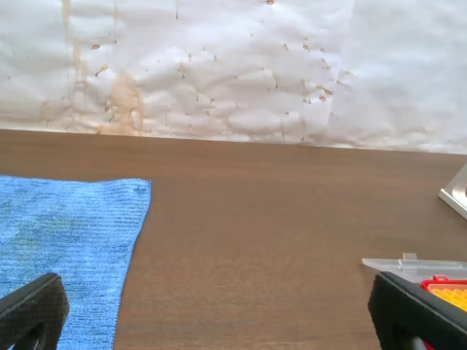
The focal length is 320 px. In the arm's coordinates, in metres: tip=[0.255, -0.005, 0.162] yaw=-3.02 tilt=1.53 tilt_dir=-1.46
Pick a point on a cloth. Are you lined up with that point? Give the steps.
Cloth: pixel (21, 242)
Spot straight below the gripper: below the image
Offset right in the image ≈ -0.202 m
Offset up in the image ≈ 0.184 m
Image right, in the arm's axes = (cos(yaw), sin(yaw)) = (cos(-3.02), sin(-3.02)) = (-0.993, -0.121)
Image up, in the arm's axes = (-sin(yaw), cos(yaw)) = (0.121, -0.993)
Move = offset right × image right + offset up × image up = -0.202 × (-0.993, -0.121) + 0.184 × (0.121, -0.993) = (0.223, -0.158) m
Target = tip + move = (0.255, -0.005) + (0.223, -0.158) = (0.478, -0.163) m
Distance to move = √(0.223² + (-0.158)²) = 0.273 m
Lined up (within 0.02 m)? 0.273 ≥ 0.02, so no
